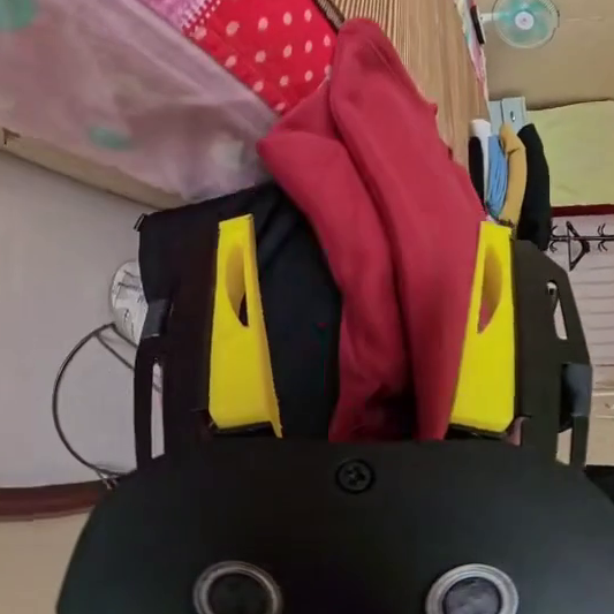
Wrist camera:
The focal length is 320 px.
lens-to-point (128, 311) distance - 706 mm
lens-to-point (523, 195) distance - 879 mm
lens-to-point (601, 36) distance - 1185 mm
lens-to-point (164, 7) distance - 136 mm
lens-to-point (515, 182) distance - 877 mm
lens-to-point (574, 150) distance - 2163 mm
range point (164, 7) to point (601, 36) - 3176 mm
